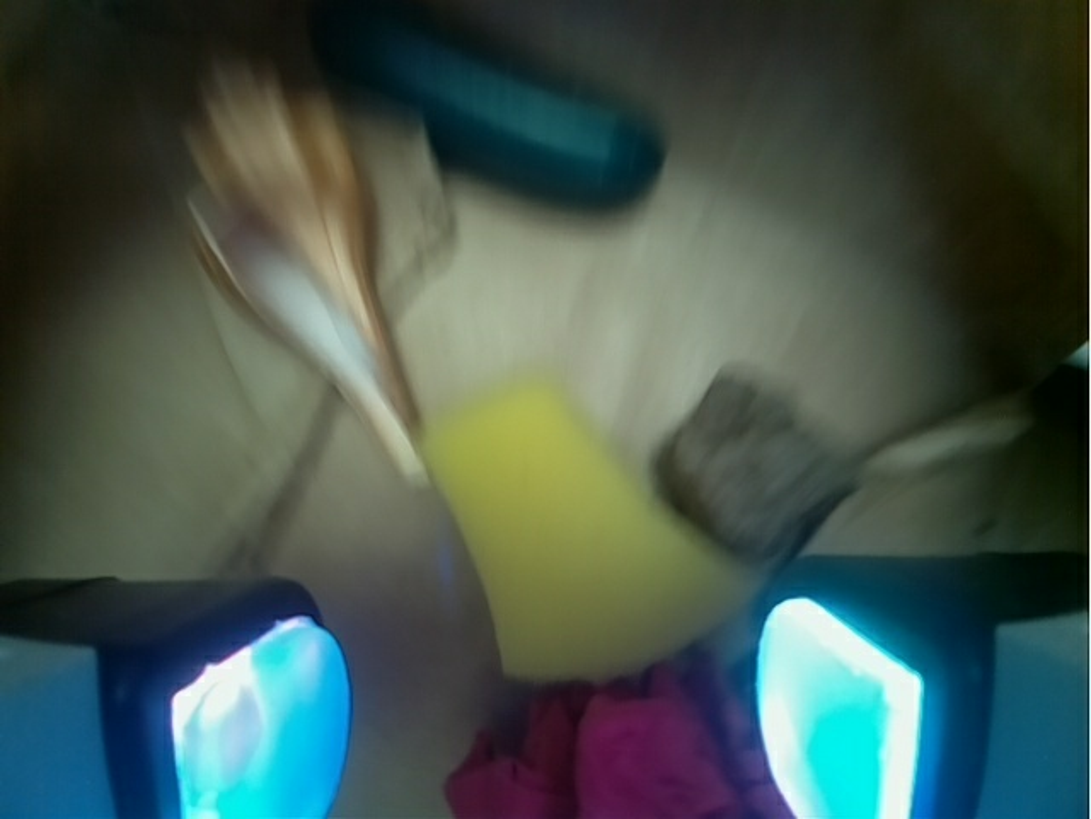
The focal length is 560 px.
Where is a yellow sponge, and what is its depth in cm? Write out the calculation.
Position in the image: (600, 584)
Edge pixels: (517, 386), (648, 663)
Apparent size = √((648 − 517)² + (663 − 386)²) = 306 px
Real size ≈ 5.0 cm
Depth = focal length × real size / apparent size = 560 × 5.0 / 306 = 9.2 cm
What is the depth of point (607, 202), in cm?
11.7
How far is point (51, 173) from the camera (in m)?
0.113
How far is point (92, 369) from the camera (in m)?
0.115
